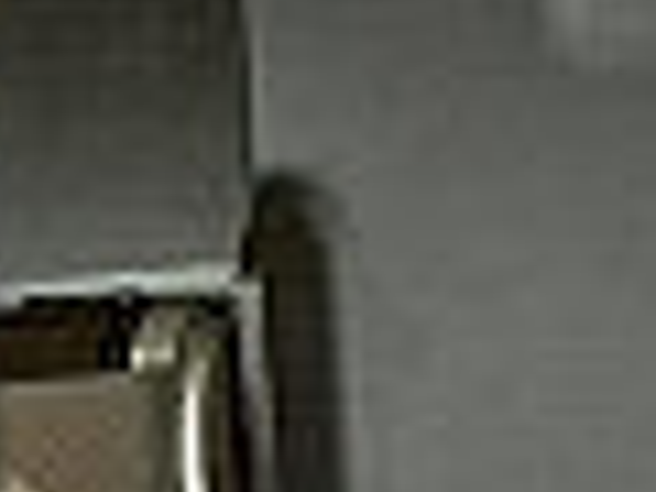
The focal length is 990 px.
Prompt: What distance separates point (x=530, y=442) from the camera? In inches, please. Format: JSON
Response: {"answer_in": 15.5}

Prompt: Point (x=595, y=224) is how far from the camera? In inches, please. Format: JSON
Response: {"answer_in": 16.0}

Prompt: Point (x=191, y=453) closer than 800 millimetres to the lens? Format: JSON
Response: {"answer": true}

